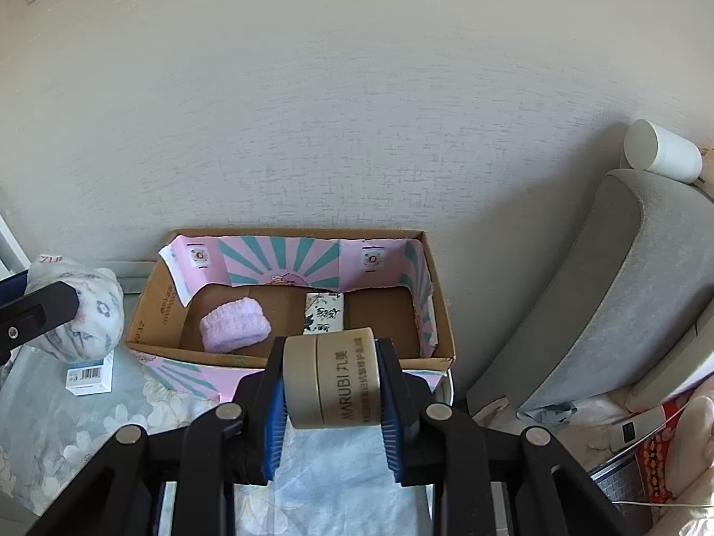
[request] Turning the camera which way, right or left, would succeed in moving the small white carton at pixel (89, 374) toward the centre of the frame?
[reply] Left
[request] Pulled directly away from the camera, would the small patterned packet at pixel (324, 312) lead the way ahead of the tan cylindrical jar?
[reply] Yes
[request] If a depth map placed the tan cylindrical jar at the distance where the small patterned packet at pixel (324, 312) really is, would the mapped distance for the tan cylindrical jar be too high or too low?
[reply] Too high
